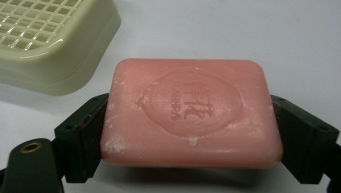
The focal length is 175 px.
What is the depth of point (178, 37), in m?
0.14
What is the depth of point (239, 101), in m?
0.07
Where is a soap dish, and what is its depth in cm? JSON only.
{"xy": [51, 41], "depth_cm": 8.9}
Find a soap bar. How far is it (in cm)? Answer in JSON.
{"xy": [191, 112], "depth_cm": 6.9}
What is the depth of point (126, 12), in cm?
14.7
